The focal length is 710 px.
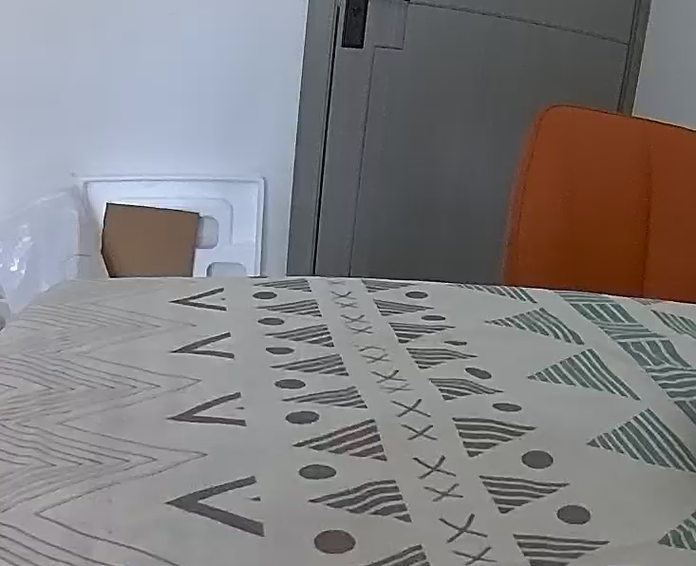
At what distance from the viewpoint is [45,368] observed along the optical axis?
42.2 centimetres

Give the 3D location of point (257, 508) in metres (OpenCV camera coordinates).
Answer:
(-0.042, 0.103, 0.313)

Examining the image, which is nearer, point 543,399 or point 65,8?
point 543,399

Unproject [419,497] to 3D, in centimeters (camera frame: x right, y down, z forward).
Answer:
(3.5, 10.5, 33.7)

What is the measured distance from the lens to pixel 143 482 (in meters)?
0.322

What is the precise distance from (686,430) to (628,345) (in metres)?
0.121

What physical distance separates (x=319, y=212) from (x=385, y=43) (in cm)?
46.1

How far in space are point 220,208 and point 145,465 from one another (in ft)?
4.791

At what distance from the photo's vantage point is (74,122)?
1642 mm

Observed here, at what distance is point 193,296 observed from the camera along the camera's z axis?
0.547m

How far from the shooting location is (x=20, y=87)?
1589 mm

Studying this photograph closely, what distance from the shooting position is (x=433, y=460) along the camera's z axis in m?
0.365

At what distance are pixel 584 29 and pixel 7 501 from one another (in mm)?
1800

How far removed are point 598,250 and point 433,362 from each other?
0.491m

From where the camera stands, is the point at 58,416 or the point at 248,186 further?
the point at 248,186

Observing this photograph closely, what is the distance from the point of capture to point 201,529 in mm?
297

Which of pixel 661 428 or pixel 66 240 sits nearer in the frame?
pixel 661 428

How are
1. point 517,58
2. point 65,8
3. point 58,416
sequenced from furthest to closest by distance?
point 517,58
point 65,8
point 58,416

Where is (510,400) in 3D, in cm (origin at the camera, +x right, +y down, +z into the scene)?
(10.1, 7.2, 42.8)

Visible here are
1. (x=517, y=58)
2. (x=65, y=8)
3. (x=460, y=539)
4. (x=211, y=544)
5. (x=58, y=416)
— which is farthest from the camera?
(x=517, y=58)

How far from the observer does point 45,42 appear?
61.48 inches

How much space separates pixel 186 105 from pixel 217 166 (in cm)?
17.5

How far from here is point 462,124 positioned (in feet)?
5.814
